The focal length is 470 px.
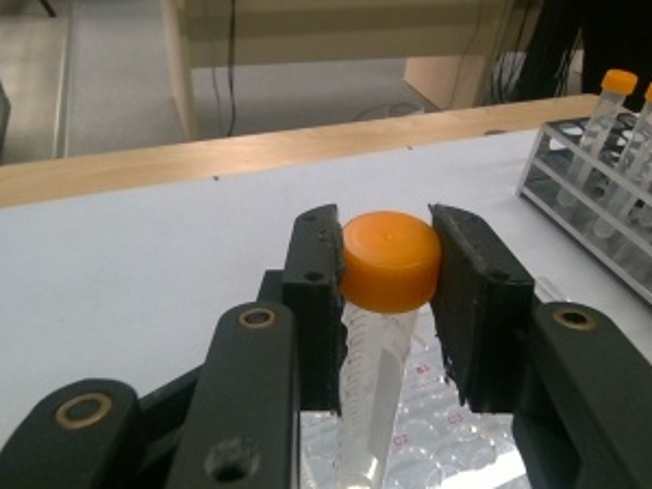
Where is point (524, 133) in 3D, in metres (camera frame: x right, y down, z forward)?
(0.227, -0.127, 0.531)

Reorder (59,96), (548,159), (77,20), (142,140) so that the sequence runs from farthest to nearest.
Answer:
(77,20) → (59,96) → (142,140) → (548,159)

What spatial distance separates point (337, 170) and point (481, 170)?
0.469ft

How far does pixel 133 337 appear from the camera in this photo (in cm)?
28.4

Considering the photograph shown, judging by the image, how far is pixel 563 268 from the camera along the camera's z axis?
358 millimetres

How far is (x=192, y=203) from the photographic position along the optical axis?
0.39 m

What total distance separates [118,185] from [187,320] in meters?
0.20

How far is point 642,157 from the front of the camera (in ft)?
1.07

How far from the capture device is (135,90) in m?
2.17

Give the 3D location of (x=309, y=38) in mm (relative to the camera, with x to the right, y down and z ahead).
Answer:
(-53, -681, 1545)

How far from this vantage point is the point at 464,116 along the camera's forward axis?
60.5cm

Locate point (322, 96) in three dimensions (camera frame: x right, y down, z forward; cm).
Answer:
(-1.4, -69.5, 221.0)

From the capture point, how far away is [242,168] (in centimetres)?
47.0

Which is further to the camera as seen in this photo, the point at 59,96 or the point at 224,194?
the point at 59,96

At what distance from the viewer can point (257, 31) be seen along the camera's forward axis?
1482 mm

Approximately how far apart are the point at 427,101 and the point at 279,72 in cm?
76.6

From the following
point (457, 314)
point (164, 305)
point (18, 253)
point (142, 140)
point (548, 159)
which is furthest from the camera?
point (142, 140)

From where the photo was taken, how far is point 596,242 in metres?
0.36

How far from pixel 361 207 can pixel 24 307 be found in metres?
0.25

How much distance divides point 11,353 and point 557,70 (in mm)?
1635

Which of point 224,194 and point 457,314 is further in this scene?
point 224,194

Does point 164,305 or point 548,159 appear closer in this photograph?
point 164,305

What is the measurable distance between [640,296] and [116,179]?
44.8cm
